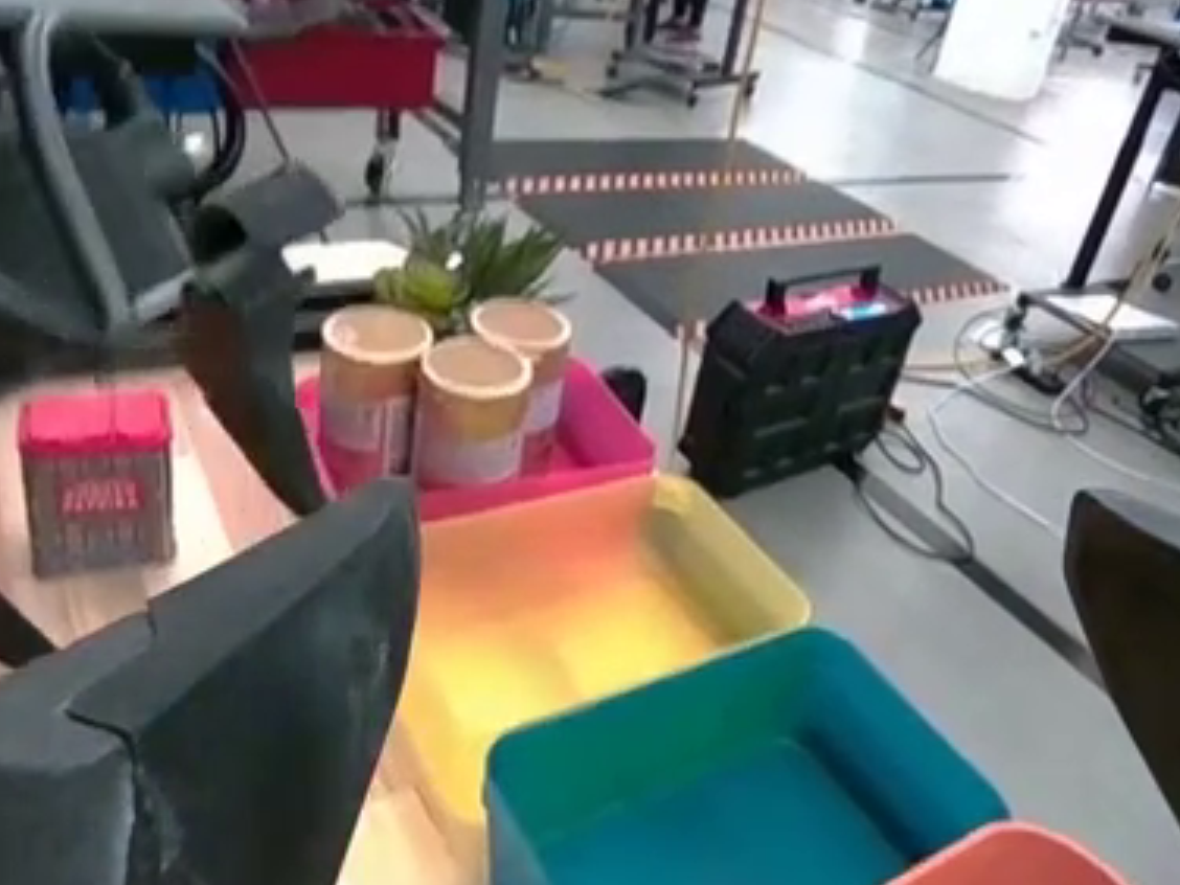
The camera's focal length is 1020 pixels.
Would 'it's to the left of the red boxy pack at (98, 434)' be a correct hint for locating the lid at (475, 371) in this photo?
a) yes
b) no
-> b)
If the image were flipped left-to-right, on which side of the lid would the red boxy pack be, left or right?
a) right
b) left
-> a)
